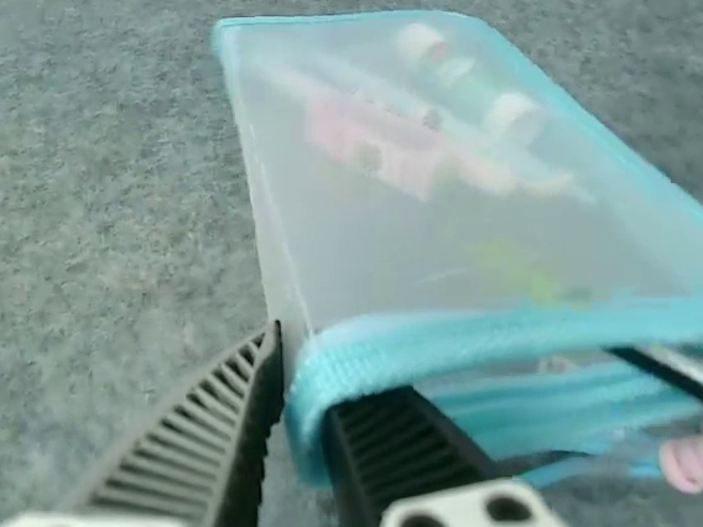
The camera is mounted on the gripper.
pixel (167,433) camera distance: 95 millimeters
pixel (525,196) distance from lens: 219 millimeters
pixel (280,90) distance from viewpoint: 237 millimeters
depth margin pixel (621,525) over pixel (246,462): 74 millimeters
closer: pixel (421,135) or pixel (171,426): pixel (171,426)
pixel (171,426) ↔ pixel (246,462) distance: 16 millimeters
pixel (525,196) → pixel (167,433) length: 168 millimeters
